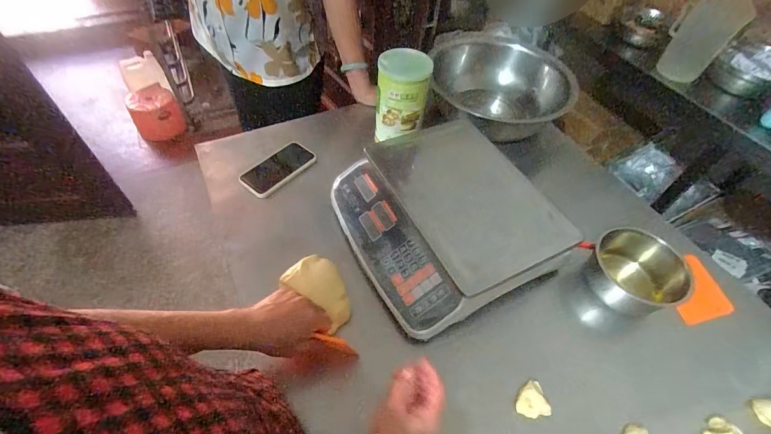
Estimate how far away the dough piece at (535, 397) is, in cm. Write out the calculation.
Edges: (533, 379), (533, 419)
Physical size ≈ 5.4 cm
Apparent size = 419 − 379 = 40 px
Focal length ≈ 360 px
Distance = focal length × physical size / apparent size = 360 × 5.4 / 40 = 48.6 cm
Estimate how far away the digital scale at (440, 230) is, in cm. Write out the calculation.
Edges: (360, 267), (527, 177)
Physical size ≈ 32.1 cm
Apparent size = √((527 − 360)² + (267 − 177)²) = 190 px
Distance = focal length × physical size / apparent size = 360 × 32.1 / 190 = 60.8 cm
